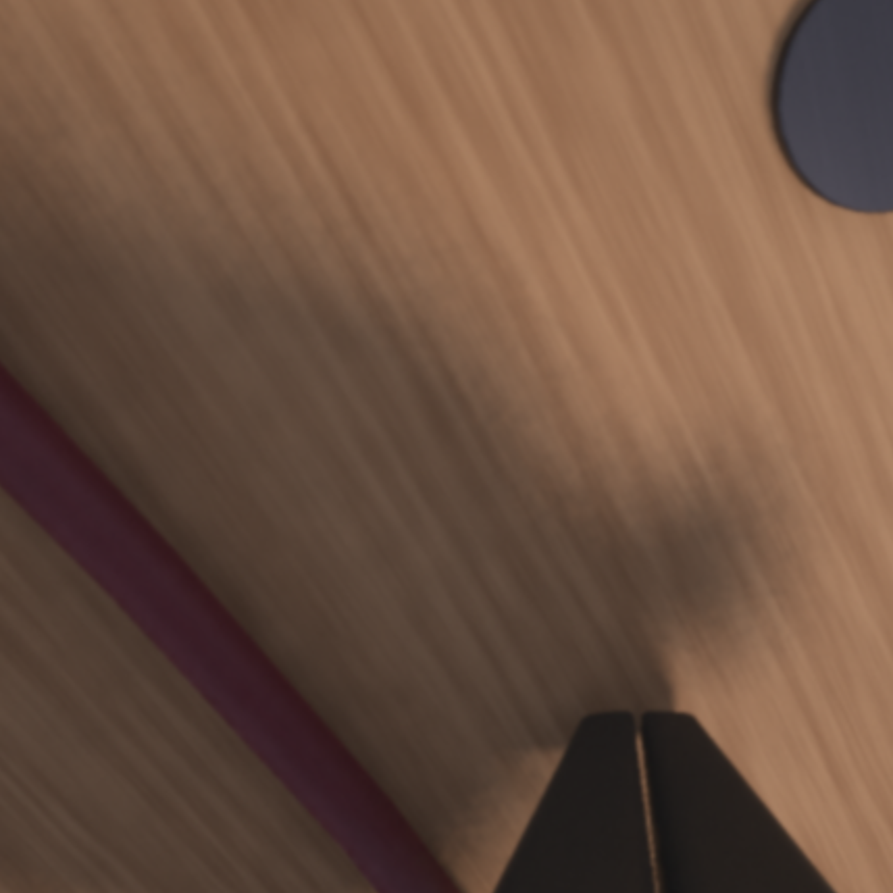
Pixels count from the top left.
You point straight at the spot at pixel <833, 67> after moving 0.02 metres right and 0.06 metres up.
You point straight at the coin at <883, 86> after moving 0.02 metres right and 0.06 metres up.
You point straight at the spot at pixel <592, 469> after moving 0.01 metres left and 0.03 metres up.
